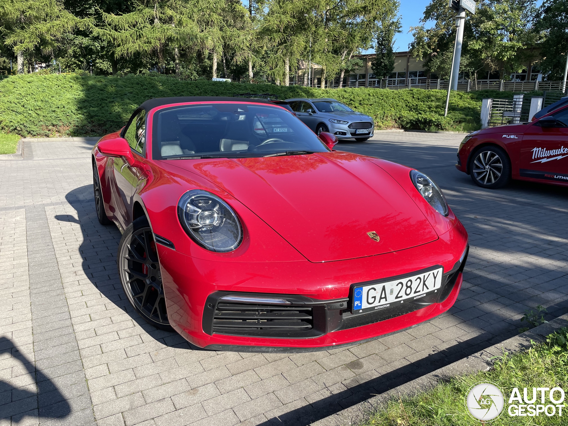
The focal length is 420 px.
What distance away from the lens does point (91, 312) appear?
10.1 feet

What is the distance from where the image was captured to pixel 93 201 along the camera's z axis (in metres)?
6.45

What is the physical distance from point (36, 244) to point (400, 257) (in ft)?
13.4

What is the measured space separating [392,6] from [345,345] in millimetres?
35805

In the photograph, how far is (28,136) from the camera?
15.2m

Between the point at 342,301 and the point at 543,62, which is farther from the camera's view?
the point at 543,62

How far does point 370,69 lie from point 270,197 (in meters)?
64.3

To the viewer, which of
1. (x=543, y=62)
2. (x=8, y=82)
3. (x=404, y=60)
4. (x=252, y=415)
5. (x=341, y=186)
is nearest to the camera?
(x=252, y=415)

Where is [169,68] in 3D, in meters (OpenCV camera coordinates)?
(-11.68, -14.72, 43.19)

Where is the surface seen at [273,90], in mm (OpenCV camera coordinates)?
(-516, -5771, 19906)

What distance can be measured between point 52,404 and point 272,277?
1.28 metres

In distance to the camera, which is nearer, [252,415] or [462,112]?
[252,415]

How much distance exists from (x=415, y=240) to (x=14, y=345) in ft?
8.35

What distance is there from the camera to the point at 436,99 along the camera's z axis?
21422 mm

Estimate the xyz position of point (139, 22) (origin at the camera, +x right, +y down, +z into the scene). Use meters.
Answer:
(-8.85, -11.66, 25.91)

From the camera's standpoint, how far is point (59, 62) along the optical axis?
3528 centimetres

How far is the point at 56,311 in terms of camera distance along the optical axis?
10.2 feet

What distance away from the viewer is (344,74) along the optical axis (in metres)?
58.2

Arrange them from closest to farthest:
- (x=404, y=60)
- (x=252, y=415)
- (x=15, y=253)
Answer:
(x=252, y=415) < (x=15, y=253) < (x=404, y=60)

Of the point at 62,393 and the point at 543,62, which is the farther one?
the point at 543,62

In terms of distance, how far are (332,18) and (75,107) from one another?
23.4 meters

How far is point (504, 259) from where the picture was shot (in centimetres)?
411

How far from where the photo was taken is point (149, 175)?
293 cm
